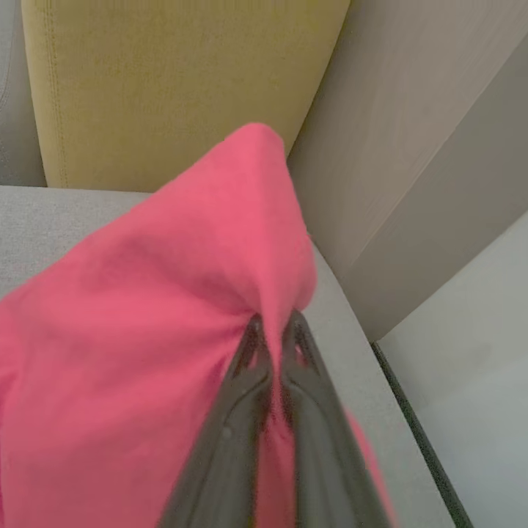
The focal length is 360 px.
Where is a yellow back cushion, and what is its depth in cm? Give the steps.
Location: (169, 89)
Endpoints: (31, 96), (314, 96)
Apparent span = 314 - 31 = 283 px
True span: about 30.5 cm
Distance = focal length * true span / apparent span = 360 * 30.5 / 283 = 38.8 cm
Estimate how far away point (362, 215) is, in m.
0.42
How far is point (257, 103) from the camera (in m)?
0.40
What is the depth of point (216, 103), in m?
0.38
